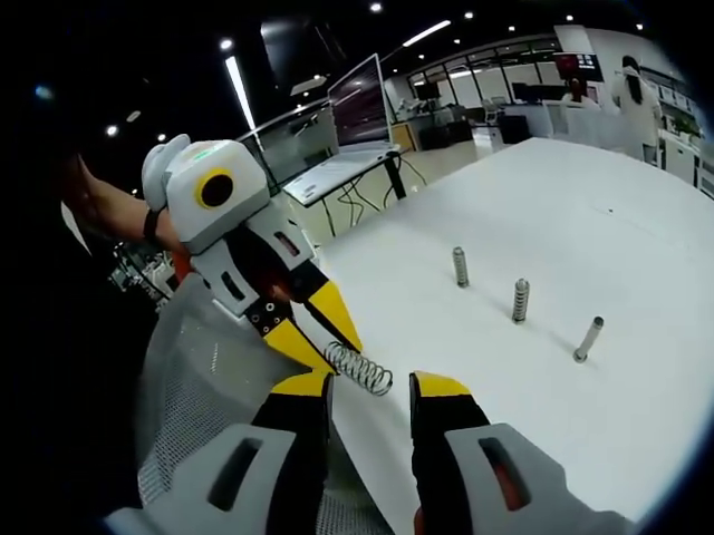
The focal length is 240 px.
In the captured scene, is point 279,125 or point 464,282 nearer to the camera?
point 464,282

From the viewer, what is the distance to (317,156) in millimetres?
5317

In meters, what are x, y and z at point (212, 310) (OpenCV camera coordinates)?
(-0.246, 0.061, 0.317)

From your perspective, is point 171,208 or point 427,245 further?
point 427,245

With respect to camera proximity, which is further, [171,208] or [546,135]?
[546,135]

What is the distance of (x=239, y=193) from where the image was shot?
13.3 cm

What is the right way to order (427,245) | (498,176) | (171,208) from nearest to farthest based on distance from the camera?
1. (171,208)
2. (427,245)
3. (498,176)

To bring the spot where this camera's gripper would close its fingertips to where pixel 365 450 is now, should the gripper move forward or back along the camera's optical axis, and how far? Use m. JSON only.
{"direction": "forward", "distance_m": 0.053}

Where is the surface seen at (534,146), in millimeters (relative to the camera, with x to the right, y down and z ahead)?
(666, -498, 658)

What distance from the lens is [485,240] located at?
1.165ft

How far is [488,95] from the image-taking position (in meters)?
3.72

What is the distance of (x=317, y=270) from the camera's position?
6.06 inches

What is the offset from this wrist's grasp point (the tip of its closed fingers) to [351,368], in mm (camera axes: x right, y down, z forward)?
(-12, -6, 3)

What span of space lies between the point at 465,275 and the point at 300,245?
217mm

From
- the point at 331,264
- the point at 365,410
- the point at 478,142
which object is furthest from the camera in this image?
the point at 478,142

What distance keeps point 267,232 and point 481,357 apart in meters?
0.23

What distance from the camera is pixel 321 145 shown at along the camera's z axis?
5.21 metres

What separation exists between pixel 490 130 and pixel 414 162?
1936 millimetres

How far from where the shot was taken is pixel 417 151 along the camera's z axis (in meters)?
4.44

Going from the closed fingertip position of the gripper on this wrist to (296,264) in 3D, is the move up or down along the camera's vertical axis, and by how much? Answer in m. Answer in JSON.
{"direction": "up", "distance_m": 0.067}

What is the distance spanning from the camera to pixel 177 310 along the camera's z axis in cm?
25.5

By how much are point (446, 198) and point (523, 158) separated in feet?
1.27

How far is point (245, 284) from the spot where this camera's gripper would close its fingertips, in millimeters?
100

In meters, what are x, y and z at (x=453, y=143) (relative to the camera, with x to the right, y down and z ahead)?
(1.827, -2.709, 4.185)

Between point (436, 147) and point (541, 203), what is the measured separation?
4744mm

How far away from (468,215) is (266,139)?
6.18m

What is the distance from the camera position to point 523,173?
50.3 centimetres
